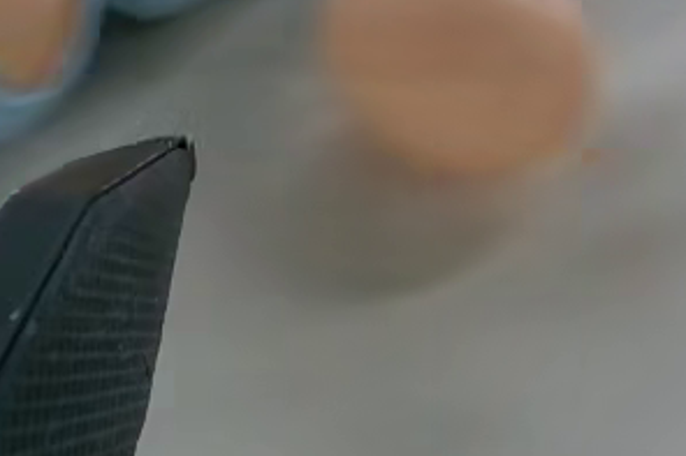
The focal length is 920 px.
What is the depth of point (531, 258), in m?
0.15
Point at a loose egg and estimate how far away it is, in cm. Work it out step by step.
Pixel: (457, 54)
Endpoints: (321, 47), (591, 65)
Apparent size = sqrt((591 - 321)^2 + (65 - 47)^2) = 271 px
True size ≈ 4.4 cm
Distance from the camera = focal length * true size / apparent size = 920 * 4.4 / 271 = 14.9 cm
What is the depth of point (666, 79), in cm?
17.6
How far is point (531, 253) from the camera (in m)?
0.15
